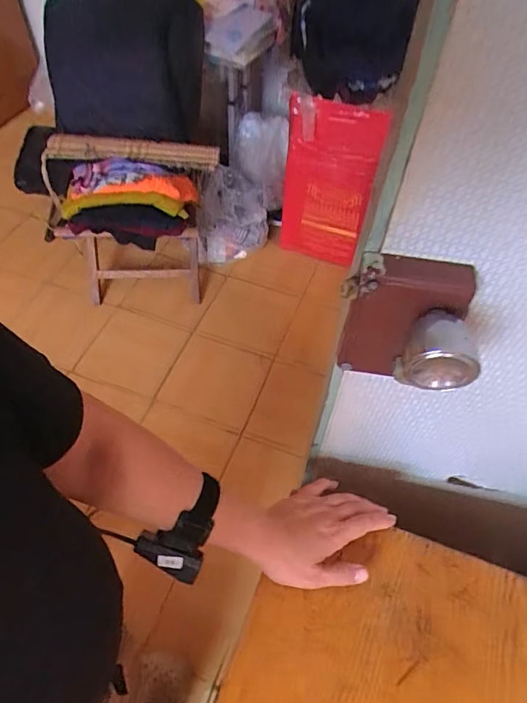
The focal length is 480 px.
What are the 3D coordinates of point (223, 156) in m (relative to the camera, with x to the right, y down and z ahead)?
(-0.145, -0.697, 1.730)

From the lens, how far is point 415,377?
325 mm

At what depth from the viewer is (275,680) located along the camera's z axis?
1.493 ft

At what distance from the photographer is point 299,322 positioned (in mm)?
1659

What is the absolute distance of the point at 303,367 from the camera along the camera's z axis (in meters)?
1.60

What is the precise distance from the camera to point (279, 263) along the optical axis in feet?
5.66

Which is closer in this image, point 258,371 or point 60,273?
point 258,371

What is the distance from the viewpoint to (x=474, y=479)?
617 mm

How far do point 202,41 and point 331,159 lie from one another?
0.45m

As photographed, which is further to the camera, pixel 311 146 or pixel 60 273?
pixel 60 273

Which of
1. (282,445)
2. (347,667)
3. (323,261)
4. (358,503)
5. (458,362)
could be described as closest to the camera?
(458,362)

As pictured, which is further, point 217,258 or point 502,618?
point 217,258

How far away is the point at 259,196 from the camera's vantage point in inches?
67.01

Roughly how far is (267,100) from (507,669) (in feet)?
4.92

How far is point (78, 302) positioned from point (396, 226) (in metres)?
1.63

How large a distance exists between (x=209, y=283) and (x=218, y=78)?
62.9cm

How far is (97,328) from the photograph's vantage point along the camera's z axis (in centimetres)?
175.5

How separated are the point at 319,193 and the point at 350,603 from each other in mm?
1265

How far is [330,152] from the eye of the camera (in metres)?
1.36

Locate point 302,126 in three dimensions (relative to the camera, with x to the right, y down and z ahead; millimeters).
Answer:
(101, -580, 1245)

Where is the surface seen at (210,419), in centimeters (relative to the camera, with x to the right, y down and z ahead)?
(-16.3, 21.1, 149.1)

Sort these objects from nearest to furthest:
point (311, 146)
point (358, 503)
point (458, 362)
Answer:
point (458, 362) < point (358, 503) < point (311, 146)

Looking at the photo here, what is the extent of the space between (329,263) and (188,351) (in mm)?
658
